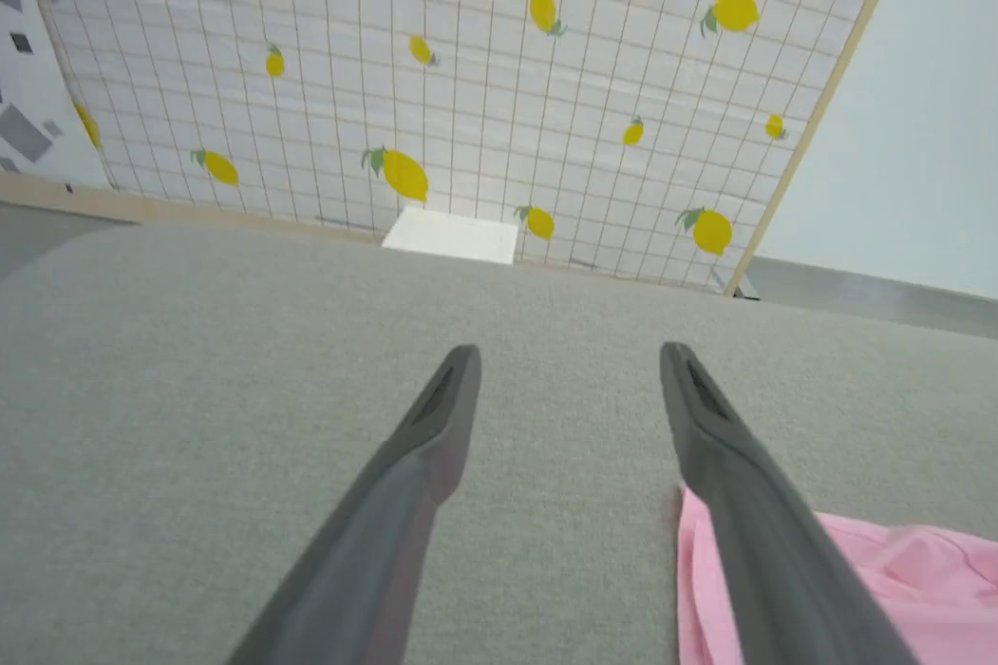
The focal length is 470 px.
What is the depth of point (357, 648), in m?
0.05
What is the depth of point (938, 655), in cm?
18.9
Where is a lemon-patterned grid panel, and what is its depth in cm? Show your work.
Position in the image: (422, 124)
Edges: (102, 145), (798, 145)
Apparent size = 798 - 102 = 696 px
Real size ≈ 122.3 cm
Depth = focal length · real size / apparent size = 470 · 122.3 / 696 = 82.6 cm
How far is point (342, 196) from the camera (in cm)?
85.9
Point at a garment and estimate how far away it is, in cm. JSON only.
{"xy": [896, 589], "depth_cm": 21.1}
